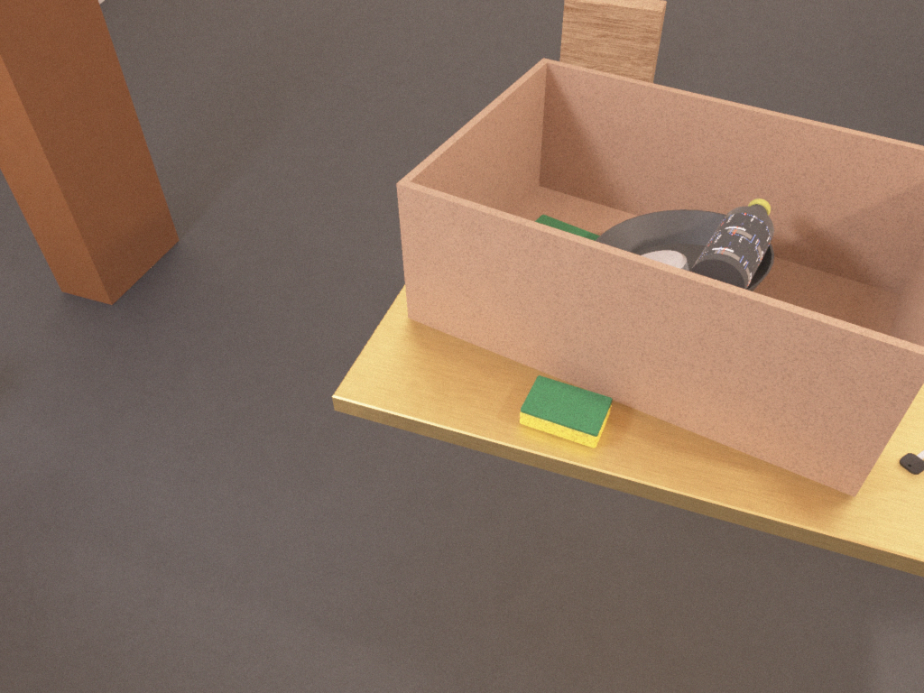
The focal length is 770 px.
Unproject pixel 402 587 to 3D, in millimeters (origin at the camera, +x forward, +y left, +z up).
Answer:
(1474, 114, -465)

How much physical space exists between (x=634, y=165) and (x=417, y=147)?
157.2cm

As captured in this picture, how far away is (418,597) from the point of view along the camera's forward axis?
4.788 feet

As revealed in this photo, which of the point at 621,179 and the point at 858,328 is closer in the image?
the point at 858,328

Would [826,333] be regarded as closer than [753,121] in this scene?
Yes

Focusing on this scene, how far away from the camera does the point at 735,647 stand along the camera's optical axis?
138.2 cm

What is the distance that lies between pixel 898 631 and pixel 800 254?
766mm

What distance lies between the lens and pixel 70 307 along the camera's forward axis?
2.075m

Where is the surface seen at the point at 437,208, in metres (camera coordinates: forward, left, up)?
(0.916, 0.030, 0.165)

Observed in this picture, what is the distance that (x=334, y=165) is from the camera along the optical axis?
2.571 meters

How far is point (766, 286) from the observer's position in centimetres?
111.3

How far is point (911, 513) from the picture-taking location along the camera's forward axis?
0.841 meters

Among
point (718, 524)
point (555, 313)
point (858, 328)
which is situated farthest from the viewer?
point (718, 524)

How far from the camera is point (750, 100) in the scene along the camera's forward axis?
9.366ft

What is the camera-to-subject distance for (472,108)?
2.841 metres

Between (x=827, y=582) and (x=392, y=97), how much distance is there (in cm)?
223.7

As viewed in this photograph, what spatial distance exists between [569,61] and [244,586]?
2.256 meters
